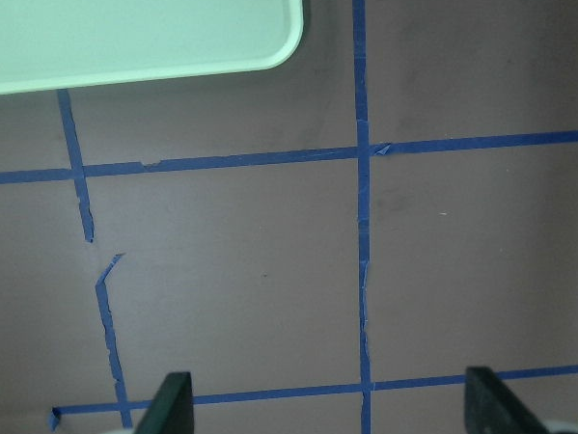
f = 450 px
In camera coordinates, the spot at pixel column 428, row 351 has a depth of 44 centimetres.
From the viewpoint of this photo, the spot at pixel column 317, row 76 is 36 centimetres away.
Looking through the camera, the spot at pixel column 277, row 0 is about 35 centimetres away.
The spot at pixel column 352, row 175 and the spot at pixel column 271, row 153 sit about 7 centimetres from each other.
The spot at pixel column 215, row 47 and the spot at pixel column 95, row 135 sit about 12 centimetres from each other.
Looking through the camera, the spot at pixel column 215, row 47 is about 35 centimetres away.
